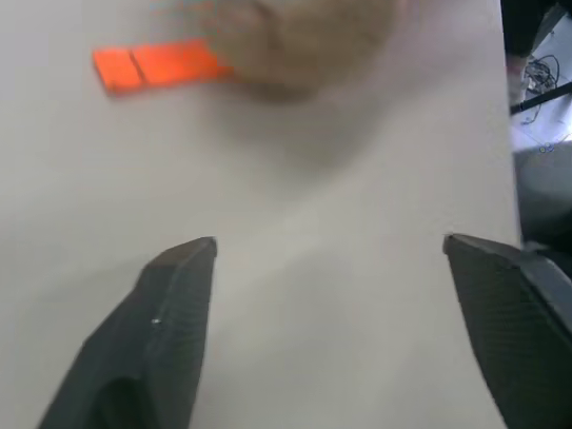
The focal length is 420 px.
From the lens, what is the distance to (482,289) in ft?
0.277

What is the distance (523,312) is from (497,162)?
6.04 inches

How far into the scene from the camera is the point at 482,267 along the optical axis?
0.085 m

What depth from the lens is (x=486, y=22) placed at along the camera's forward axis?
0.285m

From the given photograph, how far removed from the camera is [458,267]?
0.319 feet

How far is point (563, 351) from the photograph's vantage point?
0.199 ft

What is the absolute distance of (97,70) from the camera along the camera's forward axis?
0.588 ft

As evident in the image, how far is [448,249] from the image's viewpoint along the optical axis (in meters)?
0.103

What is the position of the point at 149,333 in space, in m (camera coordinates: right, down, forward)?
(-0.021, 0.018, 0.062)

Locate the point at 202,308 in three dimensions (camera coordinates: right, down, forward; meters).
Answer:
(-0.017, 0.020, 0.087)

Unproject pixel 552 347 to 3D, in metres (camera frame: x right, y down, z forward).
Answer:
(0.041, 0.020, 0.063)

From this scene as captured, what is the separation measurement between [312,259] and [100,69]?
4.90 inches

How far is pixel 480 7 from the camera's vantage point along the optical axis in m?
0.295

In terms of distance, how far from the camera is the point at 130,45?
0.189 metres
